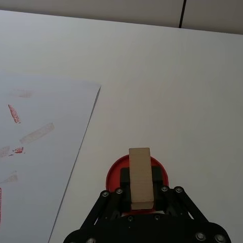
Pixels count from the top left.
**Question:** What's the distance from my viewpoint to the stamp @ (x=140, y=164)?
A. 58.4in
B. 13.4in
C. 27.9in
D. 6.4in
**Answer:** D.

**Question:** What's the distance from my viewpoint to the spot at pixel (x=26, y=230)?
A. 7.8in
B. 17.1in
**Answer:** A.

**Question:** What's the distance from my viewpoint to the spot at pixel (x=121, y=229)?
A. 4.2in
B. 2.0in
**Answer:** A.

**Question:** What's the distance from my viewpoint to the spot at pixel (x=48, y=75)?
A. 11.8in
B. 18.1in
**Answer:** A.

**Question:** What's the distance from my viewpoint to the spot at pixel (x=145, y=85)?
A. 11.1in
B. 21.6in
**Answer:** A.

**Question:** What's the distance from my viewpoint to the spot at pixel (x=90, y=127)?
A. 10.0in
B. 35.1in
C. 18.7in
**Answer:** A.

